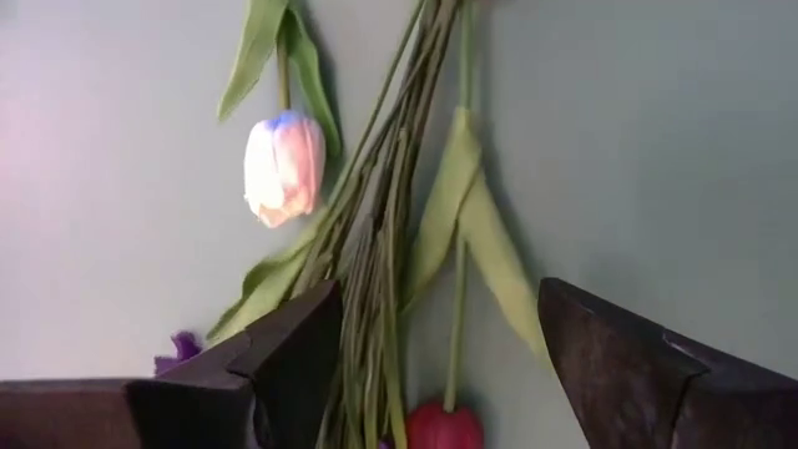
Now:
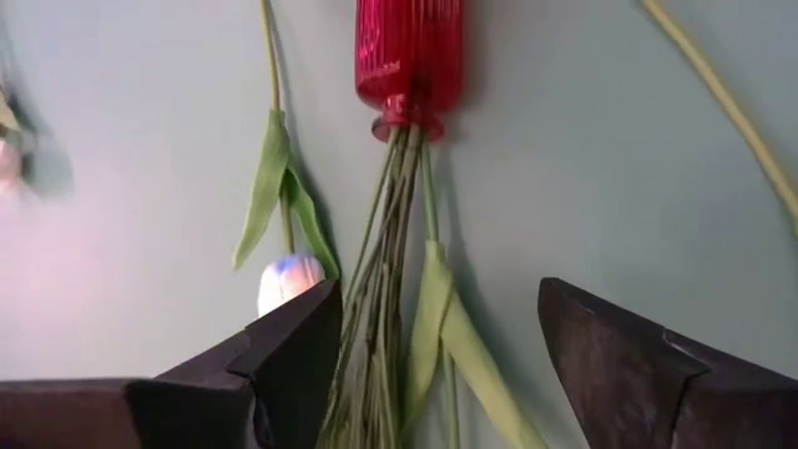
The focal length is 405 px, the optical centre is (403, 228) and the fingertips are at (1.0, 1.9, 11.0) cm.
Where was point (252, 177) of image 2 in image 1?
[245, 9]
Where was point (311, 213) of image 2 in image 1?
[312, 64]
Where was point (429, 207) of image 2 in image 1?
[464, 66]
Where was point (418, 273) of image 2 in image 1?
[439, 145]
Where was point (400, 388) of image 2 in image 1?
[404, 268]
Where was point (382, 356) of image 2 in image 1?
[389, 232]
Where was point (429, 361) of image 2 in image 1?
[441, 244]
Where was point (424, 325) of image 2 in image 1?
[440, 204]
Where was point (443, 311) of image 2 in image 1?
[464, 191]
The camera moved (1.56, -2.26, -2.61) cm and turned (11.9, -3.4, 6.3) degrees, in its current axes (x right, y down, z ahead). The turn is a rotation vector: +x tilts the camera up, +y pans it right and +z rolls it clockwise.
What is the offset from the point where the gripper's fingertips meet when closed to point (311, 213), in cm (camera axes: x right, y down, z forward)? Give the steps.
Match in image 1: (312, 64)
Lens distortion: small
With the camera's turn undone = (312, 64) rotated by (-11.9, 3.4, -6.3) degrees = (330, 165)
Shift in y = 165 - 213 = -48 px
Pixels from centre = 165 - 228 = -63 px
Depth = (focal length · move down - pixels from centre · move ahead) / shift = (405 · (-2.26) - (-63) · (-2.61)) / (-48) = (-915.3 - 164.43) / (-48) = -1079.73 / (-48) = 22.5 cm
Right of the camera = (x - centre x) · depth / focal length = (311 - 403) · 22.5 / 405 = -5.1 cm
Down from the camera = (y - centre y) · depth / focal length = (213 - 228) · 22.5 / 405 = -0.8 cm
From the fingertips = (right, down, depth) - fingertips = (-5.1, -0.8, 22.5) - (1.0, 1.9, 11.0) = (-6.1, -2.7, 11.5) cm
If I closed now, would that point be between the fingertips? no
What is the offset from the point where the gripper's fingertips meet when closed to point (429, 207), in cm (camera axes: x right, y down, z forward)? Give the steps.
Match in image 1: (464, 66)
Lens distortion: small
With the camera's turn undone = (464, 66) rotated by (-11.9, 3.4, -6.3) degrees = (472, 150)
Shift in y = 150 - 207 = -57 px
Pixels from centre = 150 - 228 = -78 px
Depth = (focal length · move down - pixels from centre · move ahead) / shift = (405 · (-2.26) - (-78) · (-2.61)) / (-57) = (-915.3 - 203.58) / (-57) = -1118.88 / (-57) = 19.6 cm
Right of the camera = (x - centre x) · depth / focal length = (429 - 403) · 19.6 / 405 = 1.3 cm
Down from the camera = (y - centre y) · depth / focal length = (207 - 228) · 19.6 / 405 = -1.0 cm
From the fingertips = (right, down, depth) - fingertips = (1.3, -1.0, 19.6) - (1.0, 1.9, 11.0) = (0.3, -2.9, 8.6) cm
If I closed now, would that point be between the fingertips? no
